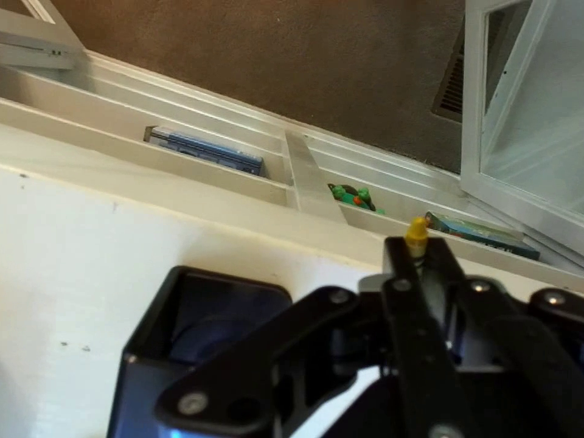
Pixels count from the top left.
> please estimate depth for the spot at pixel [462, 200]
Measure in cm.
Maybe 117.2 cm.
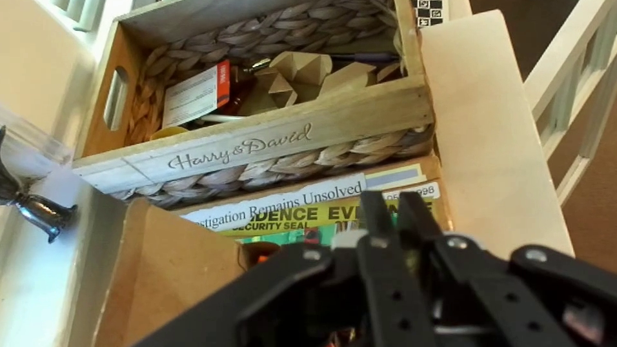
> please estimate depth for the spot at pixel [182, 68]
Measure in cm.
Maybe 53.7 cm.
